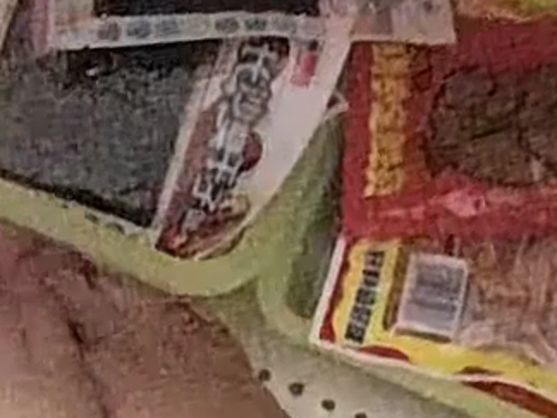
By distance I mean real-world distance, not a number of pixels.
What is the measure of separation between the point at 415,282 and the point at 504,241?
0.04 m

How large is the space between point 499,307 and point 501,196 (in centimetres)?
4.7

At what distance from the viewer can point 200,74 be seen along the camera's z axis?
0.47 metres

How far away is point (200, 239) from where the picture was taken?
452mm

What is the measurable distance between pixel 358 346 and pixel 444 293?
4.0cm

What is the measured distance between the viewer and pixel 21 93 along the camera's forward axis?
0.48 metres

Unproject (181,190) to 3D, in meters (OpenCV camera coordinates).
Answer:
(-0.041, -0.008, 0.463)

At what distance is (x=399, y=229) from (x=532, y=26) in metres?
0.11

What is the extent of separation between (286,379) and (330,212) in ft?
0.25

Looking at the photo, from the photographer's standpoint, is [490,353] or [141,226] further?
[141,226]

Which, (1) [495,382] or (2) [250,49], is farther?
(2) [250,49]

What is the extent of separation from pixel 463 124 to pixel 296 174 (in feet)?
0.24

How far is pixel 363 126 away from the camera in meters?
0.47

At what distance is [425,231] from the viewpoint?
1.460 ft

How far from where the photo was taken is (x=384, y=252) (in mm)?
443

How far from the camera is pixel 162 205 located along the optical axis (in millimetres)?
464

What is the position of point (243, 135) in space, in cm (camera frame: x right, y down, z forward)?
(-1.5, -3.1, 46.1)

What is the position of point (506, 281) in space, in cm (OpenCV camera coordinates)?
(8.7, 2.8, 43.4)

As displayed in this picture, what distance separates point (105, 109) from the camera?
47.7 centimetres

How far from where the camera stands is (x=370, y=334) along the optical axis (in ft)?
1.40

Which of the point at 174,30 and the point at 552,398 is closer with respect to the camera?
the point at 552,398
